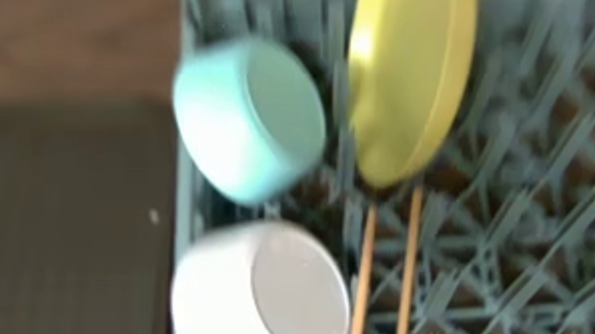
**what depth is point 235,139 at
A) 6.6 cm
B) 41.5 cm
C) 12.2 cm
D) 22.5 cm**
B

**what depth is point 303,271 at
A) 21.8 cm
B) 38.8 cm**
B

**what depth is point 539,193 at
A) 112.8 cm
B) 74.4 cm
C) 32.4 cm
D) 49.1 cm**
D

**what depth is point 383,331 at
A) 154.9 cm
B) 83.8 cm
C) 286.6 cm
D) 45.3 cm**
D

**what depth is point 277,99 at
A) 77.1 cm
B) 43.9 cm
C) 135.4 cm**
B

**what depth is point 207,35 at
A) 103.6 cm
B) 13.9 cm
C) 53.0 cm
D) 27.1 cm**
C

